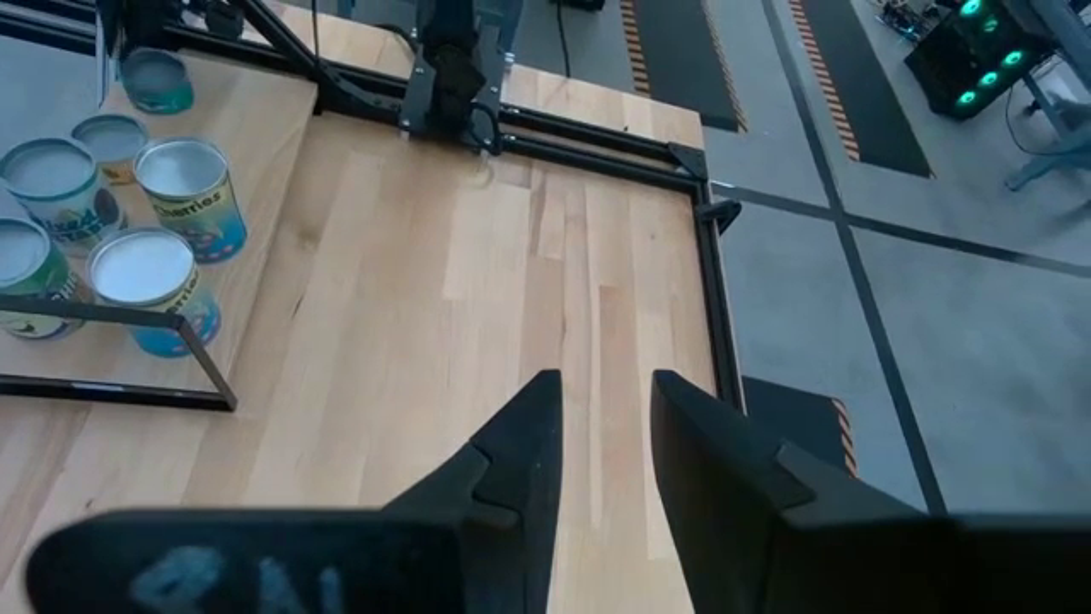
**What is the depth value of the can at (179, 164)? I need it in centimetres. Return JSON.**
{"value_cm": 46.3}

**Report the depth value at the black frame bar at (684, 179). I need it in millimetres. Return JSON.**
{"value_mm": 815}

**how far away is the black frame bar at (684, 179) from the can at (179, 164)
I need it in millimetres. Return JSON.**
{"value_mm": 629}

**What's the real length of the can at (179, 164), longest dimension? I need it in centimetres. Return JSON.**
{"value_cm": 11.5}

